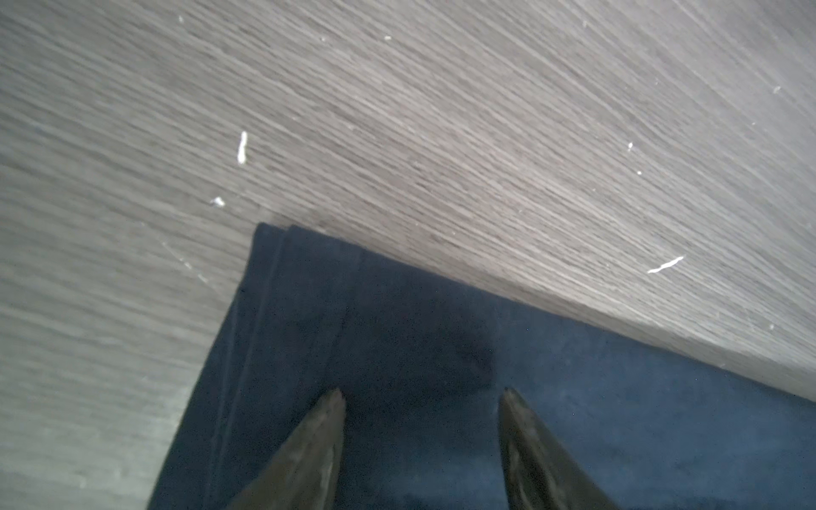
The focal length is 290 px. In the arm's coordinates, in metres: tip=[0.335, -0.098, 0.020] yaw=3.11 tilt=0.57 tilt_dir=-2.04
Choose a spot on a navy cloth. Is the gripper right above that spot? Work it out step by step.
Navy cloth: at (678, 434)
Going straight down, the gripper lands at: (402, 397)
Offset right in the image ≈ 0.133 m
Offset up in the image ≈ -0.032 m
Image right, in the arm's axes = (cos(yaw), sin(yaw)) = (cos(3.11), sin(3.11)) = (-1.000, 0.032)
Image up, in the arm's axes = (-sin(yaw), cos(yaw)) = (-0.032, -1.000)
Move = offset right · image right + offset up · image up = 0.133 · (-1.000, 0.032) + (-0.032) · (-0.032, -1.000) = (-0.132, 0.036) m
Goal = tip + move = (0.335, -0.098) + (-0.132, 0.036) = (0.203, -0.062) m
Distance to move = √((-0.132)² + 0.036²) = 0.137 m
Lined up (within 0.02 m)? 0.137 ≥ 0.02, so no
